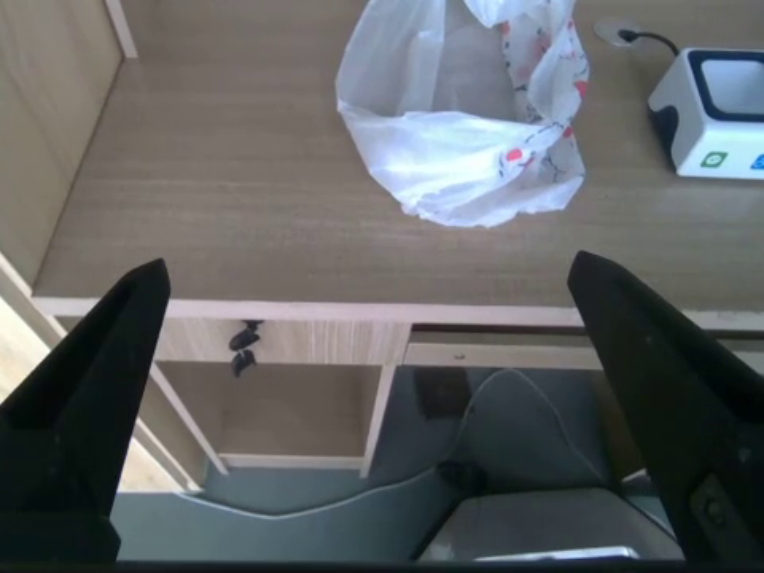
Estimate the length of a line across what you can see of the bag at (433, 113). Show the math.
Actual size ~ 20.9 cm
Edge pixels: (341, 113), (575, 113)
Size in the image = 575 - 341 = 234 px
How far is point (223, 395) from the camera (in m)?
0.998
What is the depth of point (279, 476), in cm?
105.1
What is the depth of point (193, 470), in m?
0.962
